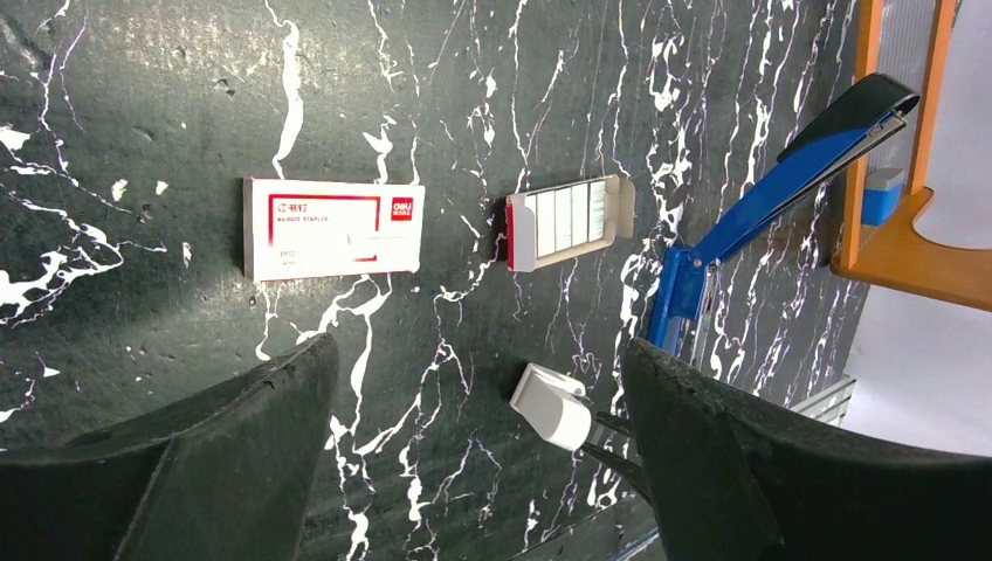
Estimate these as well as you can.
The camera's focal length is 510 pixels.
How long is the red-and-white cardboard box @ (x=329, y=228)? -> 0.069 m
What's the actual width across the red-and-white cardboard box @ (x=329, y=228)? -> 0.036 m
Can you tell how far the red-and-white cardboard box @ (x=329, y=228) is from the camera? -> 0.193 m
